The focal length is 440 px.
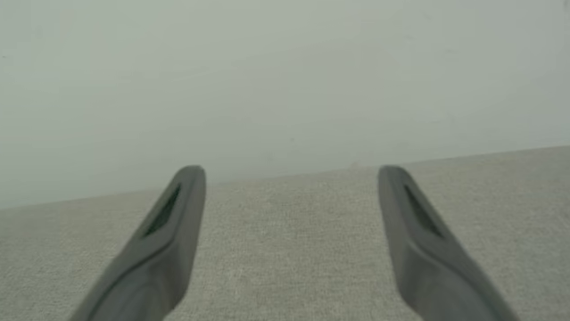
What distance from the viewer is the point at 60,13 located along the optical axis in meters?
0.626

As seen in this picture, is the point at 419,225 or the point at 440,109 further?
the point at 440,109

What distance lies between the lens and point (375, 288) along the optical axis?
0.969 feet

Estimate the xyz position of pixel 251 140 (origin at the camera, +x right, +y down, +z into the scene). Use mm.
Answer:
(-51, -32, 674)

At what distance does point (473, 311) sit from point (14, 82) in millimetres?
773

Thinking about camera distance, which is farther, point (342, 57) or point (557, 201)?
point (342, 57)

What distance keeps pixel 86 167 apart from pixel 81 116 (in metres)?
0.090

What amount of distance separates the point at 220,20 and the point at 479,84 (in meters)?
0.372

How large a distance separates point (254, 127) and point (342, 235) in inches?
13.41

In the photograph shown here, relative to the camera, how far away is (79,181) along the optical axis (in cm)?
73.8

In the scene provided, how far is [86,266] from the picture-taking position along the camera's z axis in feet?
1.233

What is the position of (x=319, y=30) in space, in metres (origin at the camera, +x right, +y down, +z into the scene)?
(0.047, -0.179, 0.599)

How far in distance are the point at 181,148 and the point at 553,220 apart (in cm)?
51.8

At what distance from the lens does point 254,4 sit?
59.3cm

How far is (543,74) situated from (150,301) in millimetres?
657

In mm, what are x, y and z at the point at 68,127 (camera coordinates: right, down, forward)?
(-348, -53, 699)

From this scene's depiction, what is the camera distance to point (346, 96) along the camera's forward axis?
634 mm

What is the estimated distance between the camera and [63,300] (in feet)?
1.106

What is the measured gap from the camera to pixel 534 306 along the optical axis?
0.864 feet

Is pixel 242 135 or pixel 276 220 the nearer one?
pixel 276 220

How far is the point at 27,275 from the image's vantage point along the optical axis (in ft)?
1.235

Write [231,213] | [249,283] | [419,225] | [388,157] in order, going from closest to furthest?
[419,225], [249,283], [231,213], [388,157]

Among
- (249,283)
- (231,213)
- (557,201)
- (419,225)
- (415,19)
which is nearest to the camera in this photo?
(419,225)
